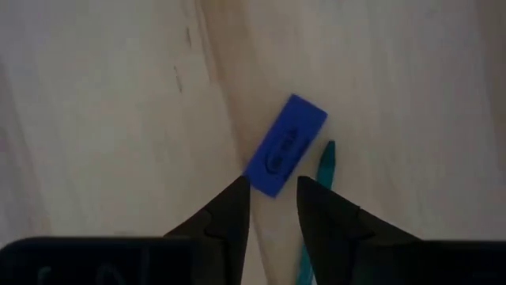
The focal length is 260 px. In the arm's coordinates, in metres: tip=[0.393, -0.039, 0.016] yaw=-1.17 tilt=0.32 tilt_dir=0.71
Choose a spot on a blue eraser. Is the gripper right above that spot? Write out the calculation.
Blue eraser: at (285, 155)
Where the gripper would land: (278, 181)
Error right in the picture ≈ 0.004 m
Error up in the picture ≈ 0.014 m
Picture right, in the arm's axes = (cos(yaw), sin(yaw)) = (cos(-1.17), sin(-1.17)) = (0.390, -0.921)
Picture up, in the arm's axes = (-sin(yaw), cos(yaw)) = (0.921, 0.390)
Move = error right × picture right + error up × picture up = 0.004 × (0.390, -0.921) + 0.014 × (0.921, 0.390) = (0.014, 0.002) m
New position = tip + move = (0.393, -0.039) + (0.014, 0.002) = (0.407, -0.037) m
Distance to move = √(0.014² + 0.002²) = 0.014 m
Lined up (within 0.02 m)? 0.014 < 0.02, so yes
